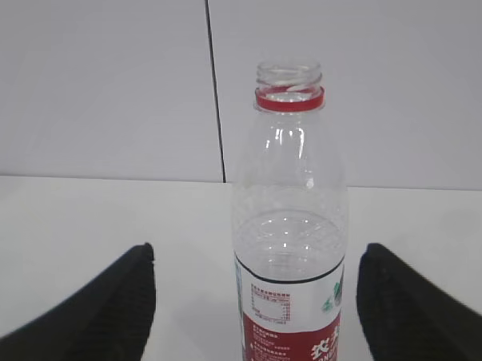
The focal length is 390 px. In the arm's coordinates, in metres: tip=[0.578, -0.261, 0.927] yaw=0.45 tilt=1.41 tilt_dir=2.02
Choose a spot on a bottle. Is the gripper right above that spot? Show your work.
Bottle: at (289, 240)
Spot straight below the gripper: below the image
Gap right in the image ≈ 0.018 m
Gap up in the image ≈ 0.055 m
Image right, in the arm's axes = (cos(yaw), sin(yaw)) = (cos(0.45), sin(0.45)) = (0.900, 0.435)
Image up, in the arm's axes = (-sin(yaw), cos(yaw)) = (-0.435, 0.900)
Move = gap right × image right + gap up × image up = 0.018 × (0.900, 0.435) + 0.055 × (-0.435, 0.900) = (-0.008, 0.057) m
Goal = tip + move = (0.578, -0.261) + (-0.008, 0.057) = (0.570, -0.204) m
Distance to move = √((-0.008)² + 0.057²) = 0.058 m
Lined up (within 0.02 m)? 0.058 ≥ 0.02, so no
